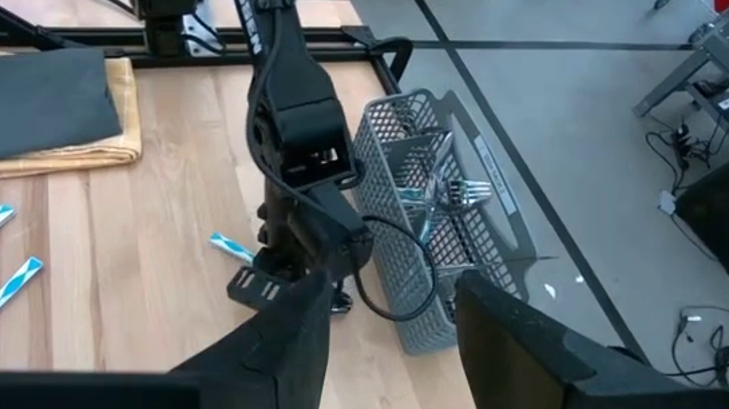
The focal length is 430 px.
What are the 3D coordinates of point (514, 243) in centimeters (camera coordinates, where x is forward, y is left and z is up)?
(46.7, -16.1, -4.3)

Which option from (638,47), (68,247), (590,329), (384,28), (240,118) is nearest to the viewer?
(68,247)

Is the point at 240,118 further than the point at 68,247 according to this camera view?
Yes

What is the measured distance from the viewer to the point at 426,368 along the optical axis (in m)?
0.545

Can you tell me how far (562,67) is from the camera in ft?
8.689

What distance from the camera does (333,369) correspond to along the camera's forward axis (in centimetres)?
51.1

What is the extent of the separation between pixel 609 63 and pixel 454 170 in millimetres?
2847

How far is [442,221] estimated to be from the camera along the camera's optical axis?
0.586 metres

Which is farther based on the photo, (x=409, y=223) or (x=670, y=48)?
(x=670, y=48)

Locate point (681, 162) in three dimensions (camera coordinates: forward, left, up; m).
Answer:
(2.404, -1.742, 0.231)

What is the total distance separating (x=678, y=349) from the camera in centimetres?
169.5

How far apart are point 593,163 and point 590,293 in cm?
77.5

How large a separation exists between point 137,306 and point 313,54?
0.520 m

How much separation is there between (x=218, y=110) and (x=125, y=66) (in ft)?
0.493

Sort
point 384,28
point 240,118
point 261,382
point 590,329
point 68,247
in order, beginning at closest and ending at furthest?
point 261,382
point 68,247
point 240,118
point 590,329
point 384,28

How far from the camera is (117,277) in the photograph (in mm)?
497

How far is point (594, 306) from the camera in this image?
1702 mm

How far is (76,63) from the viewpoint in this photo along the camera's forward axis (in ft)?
1.941

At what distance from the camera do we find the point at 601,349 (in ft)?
0.223

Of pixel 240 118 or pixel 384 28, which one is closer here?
pixel 240 118

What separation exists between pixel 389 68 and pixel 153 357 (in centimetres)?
61.6

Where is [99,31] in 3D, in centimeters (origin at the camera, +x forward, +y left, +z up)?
(66.8, 41.9, 27.4)

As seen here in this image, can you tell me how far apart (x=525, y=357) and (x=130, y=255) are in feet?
1.788
